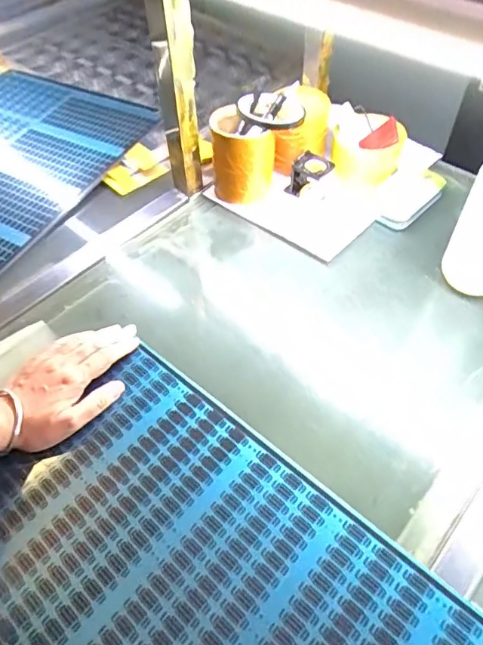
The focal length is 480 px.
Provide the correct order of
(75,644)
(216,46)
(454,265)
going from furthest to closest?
(216,46) > (454,265) > (75,644)

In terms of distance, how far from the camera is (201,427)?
0.462 metres

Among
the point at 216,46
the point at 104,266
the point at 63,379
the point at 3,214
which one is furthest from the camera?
the point at 216,46

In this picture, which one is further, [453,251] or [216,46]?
[216,46]

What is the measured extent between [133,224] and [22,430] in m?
0.319

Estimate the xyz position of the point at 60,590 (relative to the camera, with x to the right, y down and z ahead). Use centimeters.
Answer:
(-14.2, 21.0, 38.0)

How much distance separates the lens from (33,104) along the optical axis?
2.764 ft

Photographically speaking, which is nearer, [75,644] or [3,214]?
[75,644]

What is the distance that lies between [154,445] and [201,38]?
793 millimetres

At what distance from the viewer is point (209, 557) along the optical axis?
391 millimetres

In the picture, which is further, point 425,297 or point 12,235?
point 12,235

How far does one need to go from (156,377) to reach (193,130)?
1.068 ft

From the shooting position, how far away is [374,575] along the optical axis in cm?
38.1

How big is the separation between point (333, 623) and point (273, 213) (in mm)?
478

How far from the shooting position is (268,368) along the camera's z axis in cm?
50.0

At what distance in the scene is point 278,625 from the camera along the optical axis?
1.184 ft

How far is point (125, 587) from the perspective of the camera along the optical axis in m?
0.379

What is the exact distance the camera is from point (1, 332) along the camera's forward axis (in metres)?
0.549

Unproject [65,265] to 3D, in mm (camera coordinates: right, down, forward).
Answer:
(-221, -71, 607)

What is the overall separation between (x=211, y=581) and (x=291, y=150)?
532 millimetres

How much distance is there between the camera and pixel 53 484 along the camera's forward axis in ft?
1.414

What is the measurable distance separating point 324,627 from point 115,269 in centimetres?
43.9

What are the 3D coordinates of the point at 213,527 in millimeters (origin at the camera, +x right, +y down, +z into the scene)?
(-24, 172, 406)
